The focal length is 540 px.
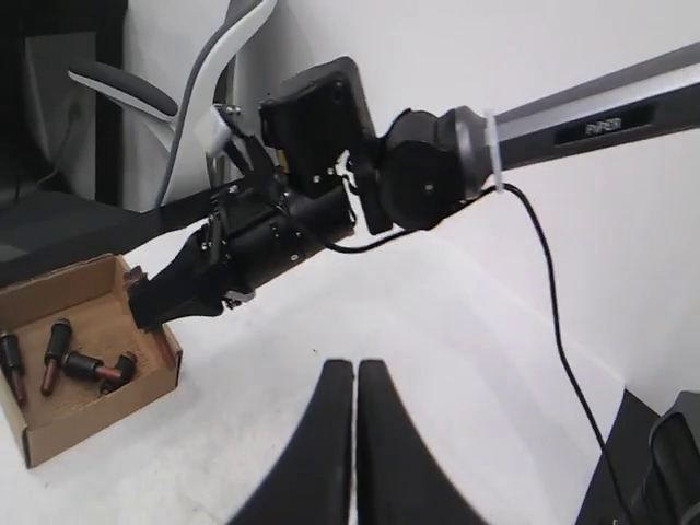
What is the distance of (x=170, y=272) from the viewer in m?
0.404

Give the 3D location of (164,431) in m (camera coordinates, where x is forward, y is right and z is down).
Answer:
(0.458, -0.156, 0.162)

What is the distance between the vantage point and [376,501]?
0.248ft

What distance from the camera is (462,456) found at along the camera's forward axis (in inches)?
20.05

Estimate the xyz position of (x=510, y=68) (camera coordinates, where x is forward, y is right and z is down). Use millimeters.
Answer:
(612, 179, -193)

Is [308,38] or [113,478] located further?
[308,38]

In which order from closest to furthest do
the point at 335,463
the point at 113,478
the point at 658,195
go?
the point at 335,463 < the point at 113,478 < the point at 658,195

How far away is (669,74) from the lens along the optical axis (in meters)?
0.295

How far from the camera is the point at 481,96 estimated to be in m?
0.646

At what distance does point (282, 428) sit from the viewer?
0.489 m

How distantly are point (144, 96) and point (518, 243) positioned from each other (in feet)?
1.835

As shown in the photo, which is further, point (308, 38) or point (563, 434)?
point (308, 38)

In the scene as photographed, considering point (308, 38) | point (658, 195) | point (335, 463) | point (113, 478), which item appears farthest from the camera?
point (308, 38)

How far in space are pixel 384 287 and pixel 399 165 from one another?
351 mm

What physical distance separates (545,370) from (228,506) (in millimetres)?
388

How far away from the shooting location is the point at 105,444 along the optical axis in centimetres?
43.7

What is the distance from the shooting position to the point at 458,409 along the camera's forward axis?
55.3 cm

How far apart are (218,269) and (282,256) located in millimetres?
46

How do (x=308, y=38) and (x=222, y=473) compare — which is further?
(x=308, y=38)

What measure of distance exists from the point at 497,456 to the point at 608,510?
0.107 meters

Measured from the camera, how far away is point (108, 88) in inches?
31.11

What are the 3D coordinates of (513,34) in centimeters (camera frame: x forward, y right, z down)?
(60.0, 17.9, -22.6)

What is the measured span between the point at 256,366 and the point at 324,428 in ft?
1.521
